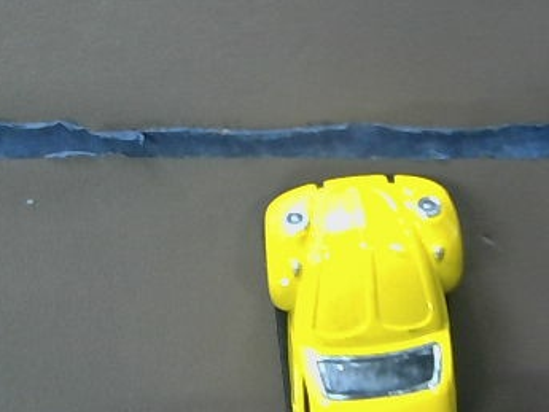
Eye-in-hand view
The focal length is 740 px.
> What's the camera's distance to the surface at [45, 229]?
19.2 cm
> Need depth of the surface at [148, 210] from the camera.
19.1 cm
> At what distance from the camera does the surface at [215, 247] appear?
19.6 cm
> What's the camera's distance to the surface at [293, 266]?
17.5 cm
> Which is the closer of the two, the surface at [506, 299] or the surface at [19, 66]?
the surface at [19, 66]
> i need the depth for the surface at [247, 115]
18.0 cm
